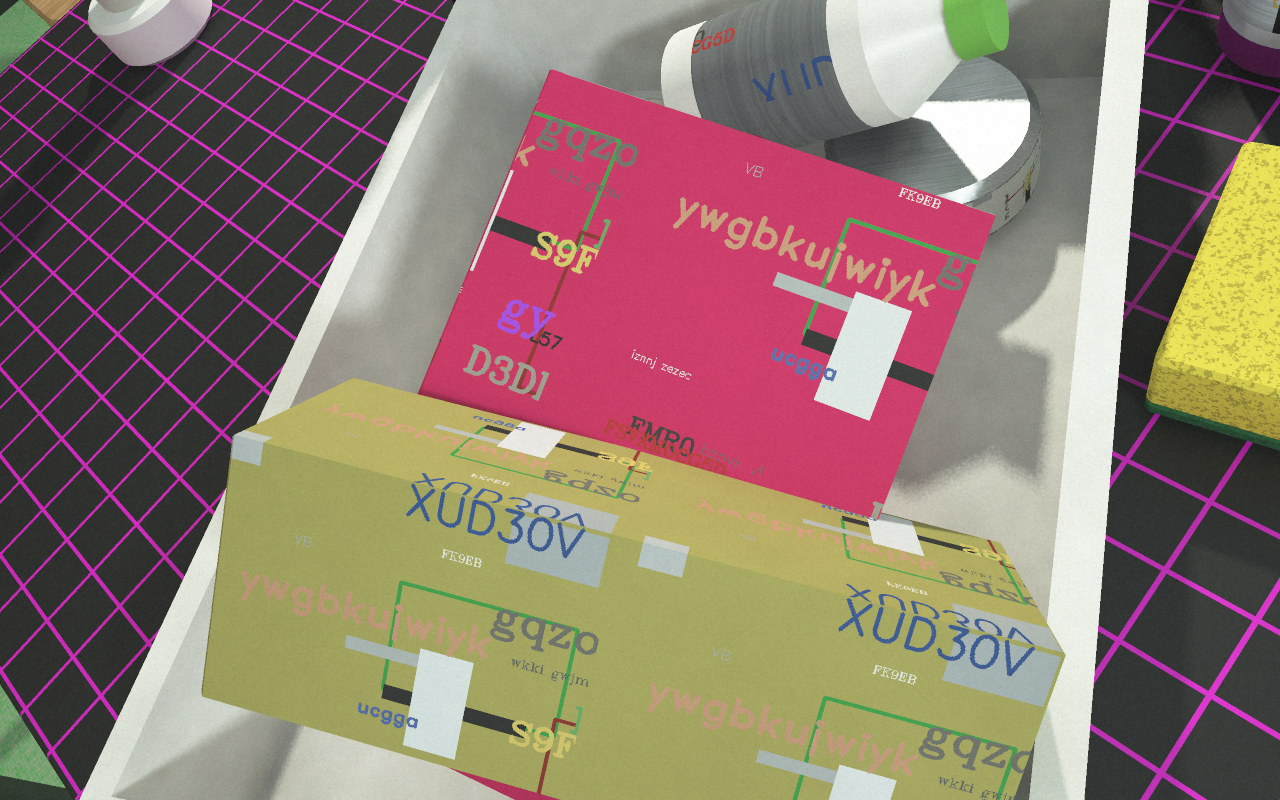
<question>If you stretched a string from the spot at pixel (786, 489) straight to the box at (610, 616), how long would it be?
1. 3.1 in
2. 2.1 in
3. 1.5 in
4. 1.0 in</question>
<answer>1. 3.1 in</answer>
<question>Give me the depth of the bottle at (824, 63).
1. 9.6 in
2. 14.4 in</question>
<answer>2. 14.4 in</answer>
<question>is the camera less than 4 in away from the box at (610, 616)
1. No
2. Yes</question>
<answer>1. No</answer>
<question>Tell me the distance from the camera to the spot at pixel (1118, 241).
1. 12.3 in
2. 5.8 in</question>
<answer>1. 12.3 in</answer>
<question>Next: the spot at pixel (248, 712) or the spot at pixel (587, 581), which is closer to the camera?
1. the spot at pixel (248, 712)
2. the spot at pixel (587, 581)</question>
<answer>2. the spot at pixel (587, 581)</answer>
